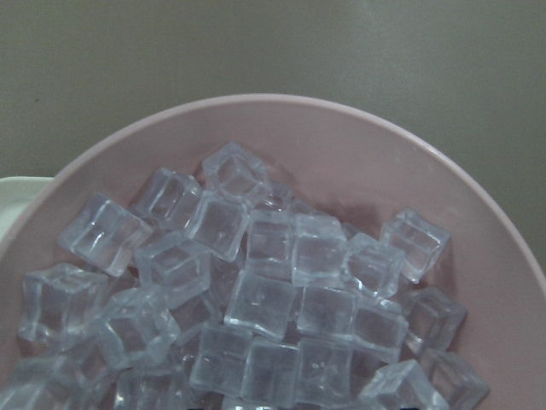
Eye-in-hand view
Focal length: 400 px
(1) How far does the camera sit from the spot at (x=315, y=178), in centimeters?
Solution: ~19.3cm
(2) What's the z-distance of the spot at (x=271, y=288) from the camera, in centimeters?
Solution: ~16.6cm
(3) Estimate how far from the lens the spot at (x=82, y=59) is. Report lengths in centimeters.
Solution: ~26.9cm
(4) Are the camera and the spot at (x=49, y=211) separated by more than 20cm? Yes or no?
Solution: No
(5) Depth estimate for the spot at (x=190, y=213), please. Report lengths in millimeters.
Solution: ~168mm
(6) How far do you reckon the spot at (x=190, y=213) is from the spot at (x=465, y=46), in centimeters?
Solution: ~27.2cm
